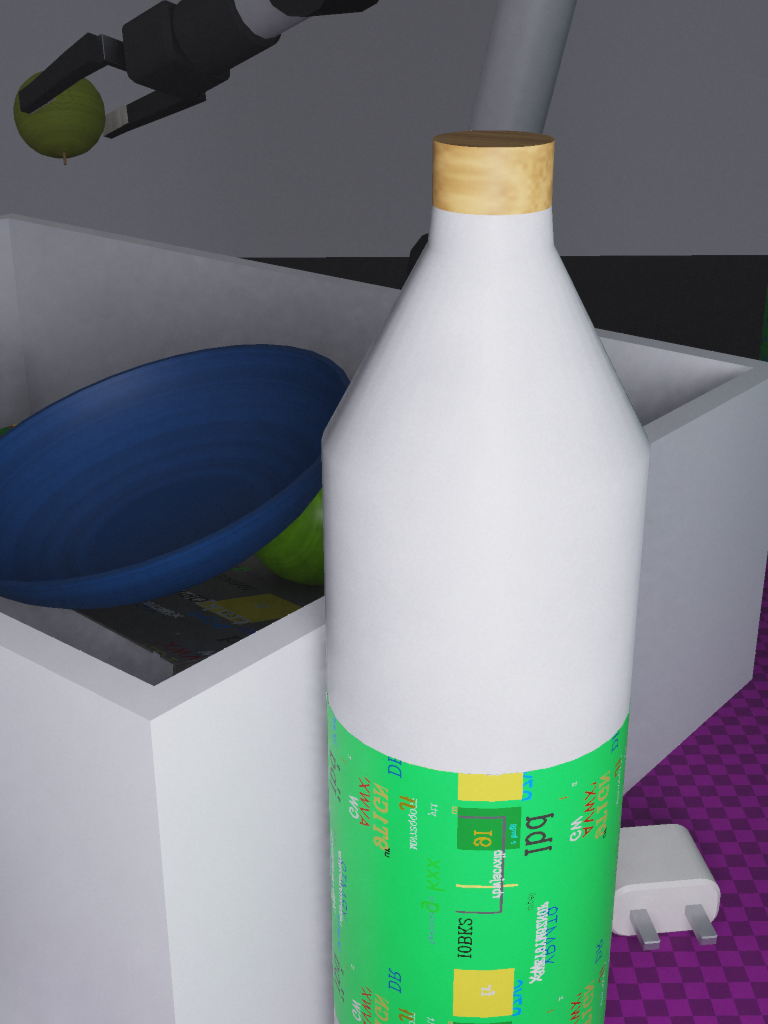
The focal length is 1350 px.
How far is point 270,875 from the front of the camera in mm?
413

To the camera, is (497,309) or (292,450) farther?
(292,450)

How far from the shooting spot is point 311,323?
810mm

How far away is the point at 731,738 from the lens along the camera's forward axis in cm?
65.3

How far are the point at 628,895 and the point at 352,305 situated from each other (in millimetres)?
396

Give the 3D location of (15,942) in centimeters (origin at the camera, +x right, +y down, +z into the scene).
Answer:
(-12.2, 14.2, 44.5)

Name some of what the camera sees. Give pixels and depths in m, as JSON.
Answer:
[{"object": "bottle", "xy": [480, 621], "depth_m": 0.336}, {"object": "plug", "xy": [663, 886], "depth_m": 0.516}]

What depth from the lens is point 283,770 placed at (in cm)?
40.4

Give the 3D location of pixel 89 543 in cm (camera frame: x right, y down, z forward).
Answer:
(-13.0, 1.4, 59.4)

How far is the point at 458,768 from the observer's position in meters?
0.35

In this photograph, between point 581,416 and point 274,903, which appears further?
point 274,903

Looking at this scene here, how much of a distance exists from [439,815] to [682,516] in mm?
263

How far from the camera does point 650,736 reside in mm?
618

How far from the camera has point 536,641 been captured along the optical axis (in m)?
0.34

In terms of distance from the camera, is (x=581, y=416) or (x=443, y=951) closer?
(x=581, y=416)

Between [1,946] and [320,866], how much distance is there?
0.12 meters

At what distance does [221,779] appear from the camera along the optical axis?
382mm

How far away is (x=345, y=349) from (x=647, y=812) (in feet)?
1.10
